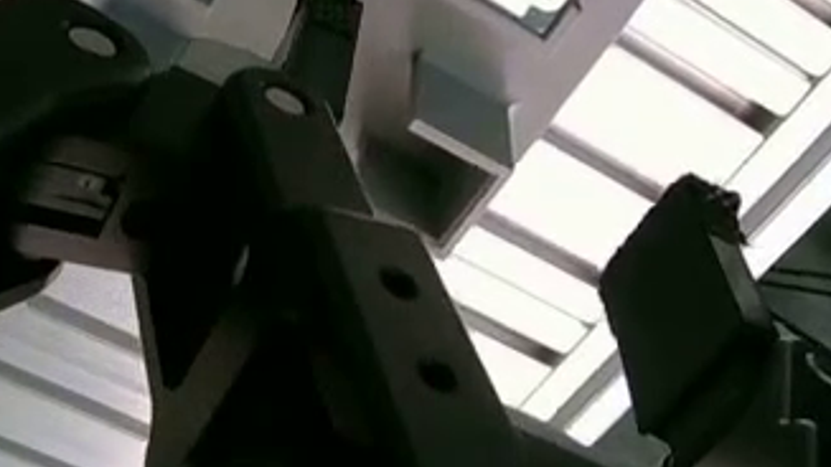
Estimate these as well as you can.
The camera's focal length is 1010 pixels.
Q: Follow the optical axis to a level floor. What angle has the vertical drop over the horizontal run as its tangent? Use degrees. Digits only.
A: 53
